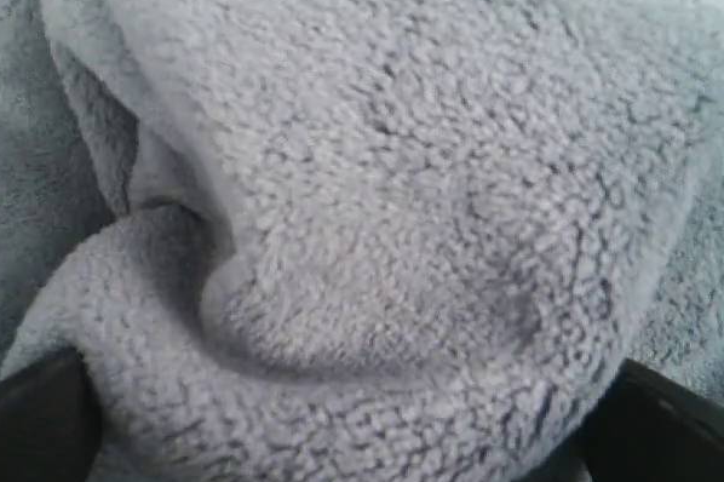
gripper tip distance to the towel at [351, 242] - 1.9 inches
